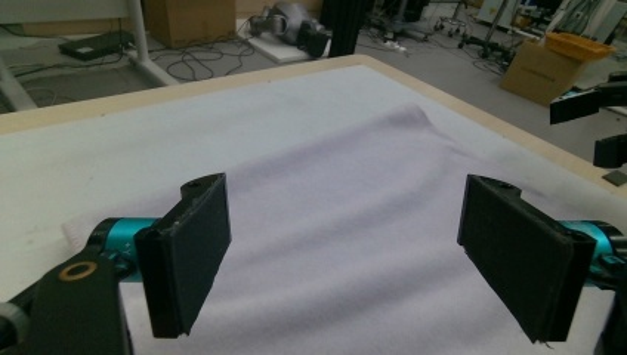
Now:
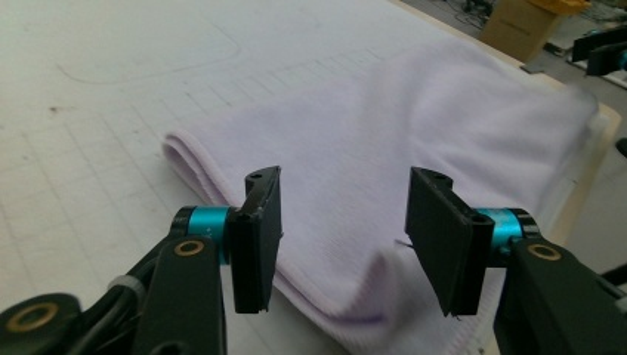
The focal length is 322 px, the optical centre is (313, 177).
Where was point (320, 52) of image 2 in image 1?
[383, 211]
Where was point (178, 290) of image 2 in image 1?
on the gripper
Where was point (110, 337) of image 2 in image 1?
on the gripper
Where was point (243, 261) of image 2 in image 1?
on the gripper
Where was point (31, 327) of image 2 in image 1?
on the gripper
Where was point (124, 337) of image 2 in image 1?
on the gripper
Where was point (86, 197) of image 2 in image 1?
out of view
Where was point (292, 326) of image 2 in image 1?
out of view
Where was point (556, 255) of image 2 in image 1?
on the gripper
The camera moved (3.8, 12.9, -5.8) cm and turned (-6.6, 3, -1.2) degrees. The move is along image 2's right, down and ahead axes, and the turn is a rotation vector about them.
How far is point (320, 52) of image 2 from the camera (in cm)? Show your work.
In image 1: (383, 211)
Lens distortion: small
Without the rotation = (383, 211) rotated by (6.6, -3, 1.2) degrees = (365, 175)
Disparity in y = 175 - 52 = 123 px
Pixels from centre = 175 - 177 = -2 px
Depth = (focal length * move down - pixels from centre * move ahead) / disparity = (322 * 12.9 - (-2) * (-5.8)) / 123 = (4153.8 - 11.6) / 123 = 4142.2 / 123 = 33.7 cm
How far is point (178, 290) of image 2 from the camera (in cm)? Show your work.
In image 1: it moves with the camera, so can't triangulate
Estimated depth ~ 5.7 cm
